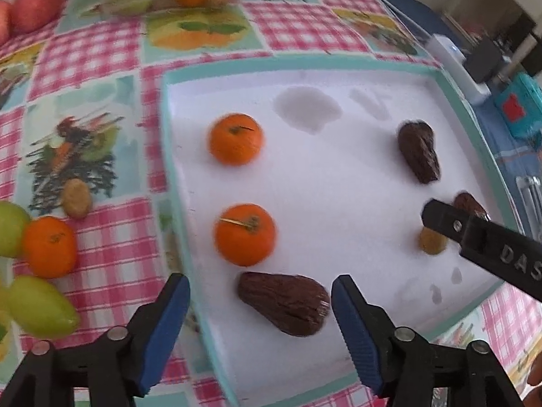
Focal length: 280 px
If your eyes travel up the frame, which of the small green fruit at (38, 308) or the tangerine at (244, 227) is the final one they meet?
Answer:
the tangerine
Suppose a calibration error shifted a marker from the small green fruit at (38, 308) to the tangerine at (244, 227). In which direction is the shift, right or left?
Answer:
right
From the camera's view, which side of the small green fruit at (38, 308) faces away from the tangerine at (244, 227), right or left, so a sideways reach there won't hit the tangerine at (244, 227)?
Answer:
left
